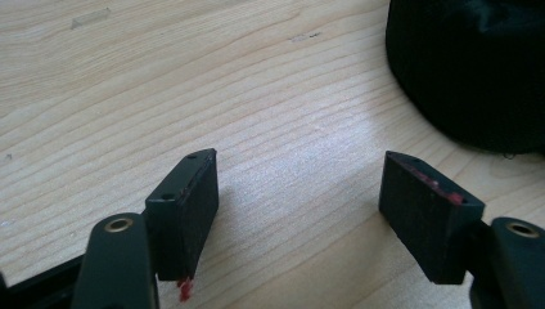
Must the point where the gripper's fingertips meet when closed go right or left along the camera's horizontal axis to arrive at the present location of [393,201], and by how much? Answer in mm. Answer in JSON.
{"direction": "right", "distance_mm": 36}

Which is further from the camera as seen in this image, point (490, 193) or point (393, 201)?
point (490, 193)

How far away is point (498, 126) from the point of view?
15.1 cm

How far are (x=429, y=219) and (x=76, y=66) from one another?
8.47 inches

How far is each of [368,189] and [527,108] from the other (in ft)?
0.29

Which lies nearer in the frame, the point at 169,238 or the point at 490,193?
the point at 169,238

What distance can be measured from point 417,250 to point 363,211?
0.06 meters

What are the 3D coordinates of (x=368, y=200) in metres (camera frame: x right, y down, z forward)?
(0.051, 0.024, 0.149)

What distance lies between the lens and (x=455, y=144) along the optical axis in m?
0.17

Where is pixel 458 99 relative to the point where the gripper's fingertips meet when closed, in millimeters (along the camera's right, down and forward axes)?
(96, -39, 44)

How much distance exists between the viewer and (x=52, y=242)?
0.415 feet

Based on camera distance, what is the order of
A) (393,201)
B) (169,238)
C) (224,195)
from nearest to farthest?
(169,238)
(393,201)
(224,195)

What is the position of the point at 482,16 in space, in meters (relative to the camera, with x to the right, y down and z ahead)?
(0.104, -0.069, 0.137)

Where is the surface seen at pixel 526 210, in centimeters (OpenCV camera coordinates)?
(13.8, 3.0, 15.0)

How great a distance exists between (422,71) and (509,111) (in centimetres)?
5.0

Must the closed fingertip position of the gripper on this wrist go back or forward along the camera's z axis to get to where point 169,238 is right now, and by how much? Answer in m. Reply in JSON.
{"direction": "back", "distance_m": 0.043}

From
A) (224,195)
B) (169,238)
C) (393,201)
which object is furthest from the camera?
(224,195)

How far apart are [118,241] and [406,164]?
0.09 metres

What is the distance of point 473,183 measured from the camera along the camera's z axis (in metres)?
0.16

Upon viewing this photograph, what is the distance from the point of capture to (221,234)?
135 mm

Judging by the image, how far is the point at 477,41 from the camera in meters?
0.14

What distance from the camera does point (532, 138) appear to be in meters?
0.15

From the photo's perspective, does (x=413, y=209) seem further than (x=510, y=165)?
No

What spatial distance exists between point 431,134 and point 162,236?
165 millimetres

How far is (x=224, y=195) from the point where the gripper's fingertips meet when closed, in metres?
0.05

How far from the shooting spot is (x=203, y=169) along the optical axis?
8.8cm

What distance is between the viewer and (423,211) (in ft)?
0.27
